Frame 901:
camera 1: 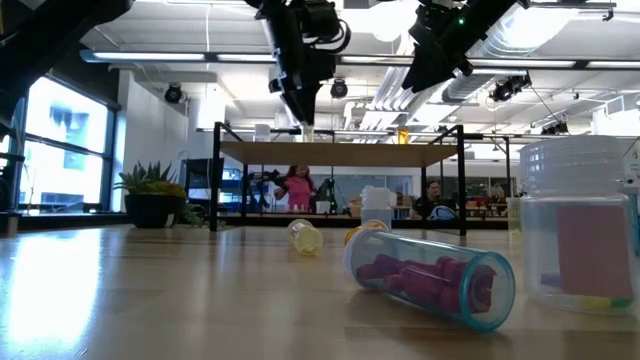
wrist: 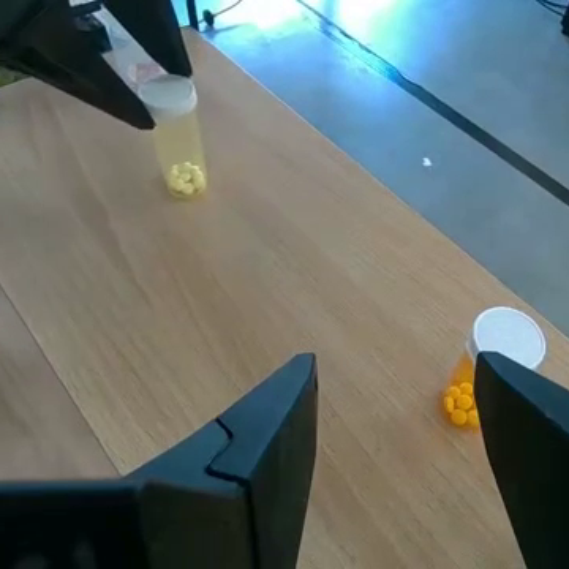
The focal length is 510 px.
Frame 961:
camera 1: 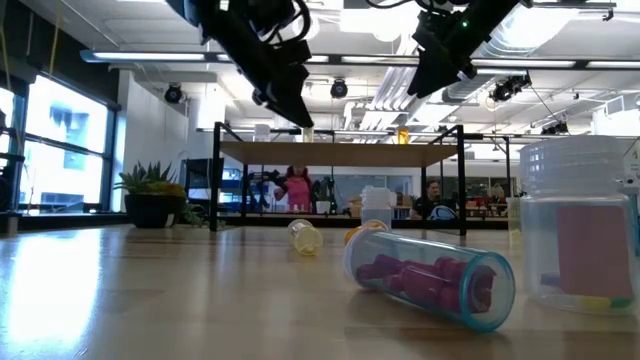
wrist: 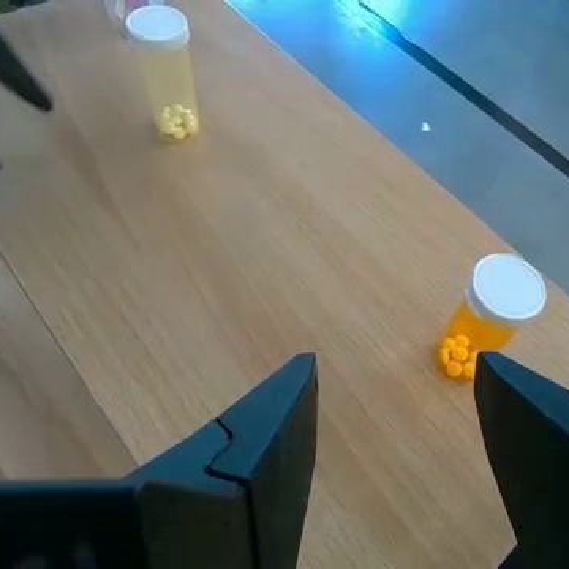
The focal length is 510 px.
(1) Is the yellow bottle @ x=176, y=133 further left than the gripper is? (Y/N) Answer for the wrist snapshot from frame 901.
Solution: Y.
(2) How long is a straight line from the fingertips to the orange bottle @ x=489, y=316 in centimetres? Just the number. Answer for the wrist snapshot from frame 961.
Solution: 7.1
